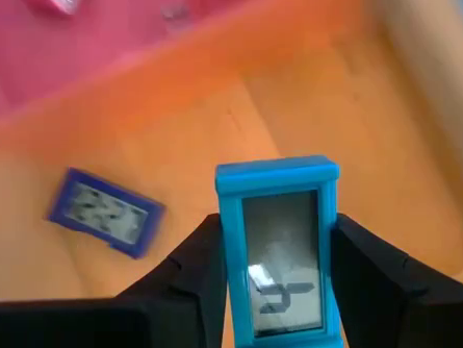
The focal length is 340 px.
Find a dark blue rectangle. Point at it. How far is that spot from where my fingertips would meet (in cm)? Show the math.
Where the fingertips would meet: at (282, 226), depth: about 10.9 cm
Dark blue rectangle: at (106, 213), depth: about 20.3 cm
Ahead = object depth - fingertip depth = 20.3 - 10.9 = 9.4 cm
Right of the fingertips: about -9.7 cm
Down from the fingertips: about 0.8 cm
Distance = sqrt(ahead^2 + right^2 + down^2) = sqrt(9.4^2 + (-9.7)^2 + 0.8^2) = 13.5 cm
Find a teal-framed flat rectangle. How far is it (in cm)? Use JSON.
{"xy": [277, 254], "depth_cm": 10.1}
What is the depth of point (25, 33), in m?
0.231
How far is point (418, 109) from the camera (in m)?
0.212
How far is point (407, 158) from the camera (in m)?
0.212
